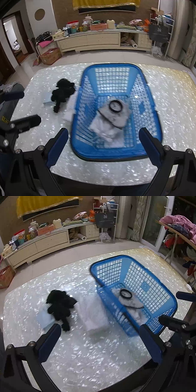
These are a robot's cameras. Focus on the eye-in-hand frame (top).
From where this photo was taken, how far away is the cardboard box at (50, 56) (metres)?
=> 1.376
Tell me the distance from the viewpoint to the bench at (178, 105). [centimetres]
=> 30.3
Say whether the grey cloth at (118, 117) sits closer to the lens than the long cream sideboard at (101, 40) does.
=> Yes.
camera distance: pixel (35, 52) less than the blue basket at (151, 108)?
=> No.
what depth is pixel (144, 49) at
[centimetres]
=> 137.4
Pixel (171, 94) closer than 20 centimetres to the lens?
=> No.
